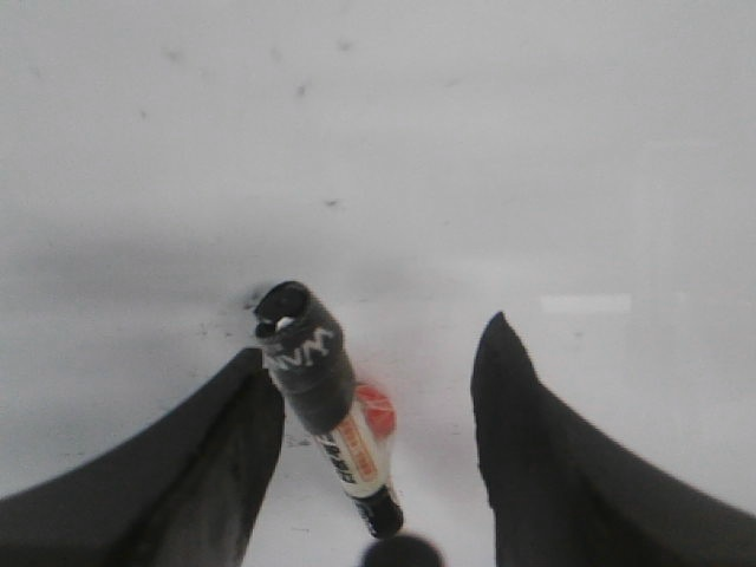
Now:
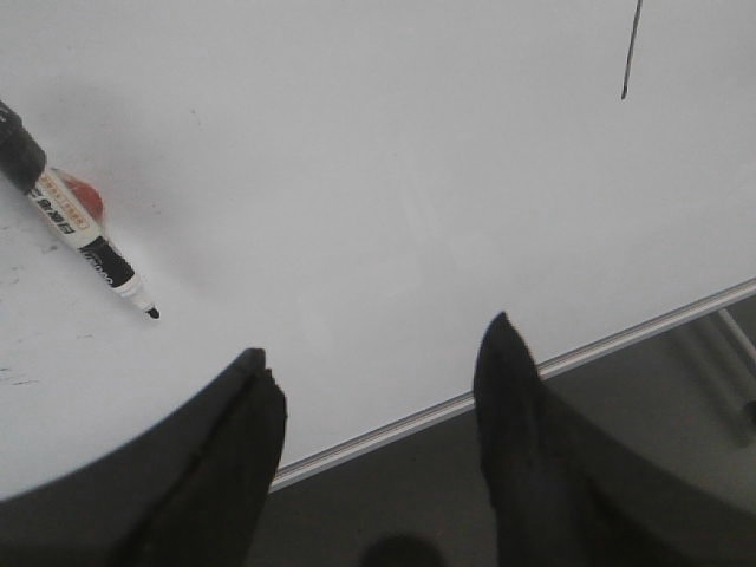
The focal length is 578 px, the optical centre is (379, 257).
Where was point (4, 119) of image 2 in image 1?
[327, 351]
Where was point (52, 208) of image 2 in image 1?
[340, 456]
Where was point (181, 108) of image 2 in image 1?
[560, 328]
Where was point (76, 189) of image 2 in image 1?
[371, 410]
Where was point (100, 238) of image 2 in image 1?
[383, 487]
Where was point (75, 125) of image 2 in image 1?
[399, 322]
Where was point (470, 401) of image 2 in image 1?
out of view
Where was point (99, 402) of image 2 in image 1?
out of view
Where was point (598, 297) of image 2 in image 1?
out of view
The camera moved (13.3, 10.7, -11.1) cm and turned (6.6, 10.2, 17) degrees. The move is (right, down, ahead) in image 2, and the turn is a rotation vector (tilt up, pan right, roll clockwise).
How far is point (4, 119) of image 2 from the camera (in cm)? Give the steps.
In image 1: (327, 351)
Lens distortion: small
Without the rotation = (327, 351) rotated by (-6.6, -10.2, -17) degrees = (261, 451)
Parallax in y = 451 - 119 = 332 px
Pixels from centre = 451 - 257 = 194 px
Depth = (focal length × move down - pixels from centre × move ahead) / parallax = (578 × 10.7 - 194 × (-11.1)) / 332 = (6184.6 - (-2153.4)) / 332 = 8338 / 332 = 25.1 cm
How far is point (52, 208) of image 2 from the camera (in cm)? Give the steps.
In image 1: (340, 456)
Lens distortion: small
Without the rotation = (340, 456) rotated by (-6.6, -10.2, -17) degrees = (307, 557)
Parallax in y = 557 - 208 = 349 px
Pixels from centre = 557 - 257 = 300 px
Depth = (focal length × move down - pixels from centre × move ahead) / parallax = (578 × 10.7 - 300 × (-11.1)) / 349 = (6184.6 - (-3330)) / 349 = 9514.6 / 349 = 27.3 cm
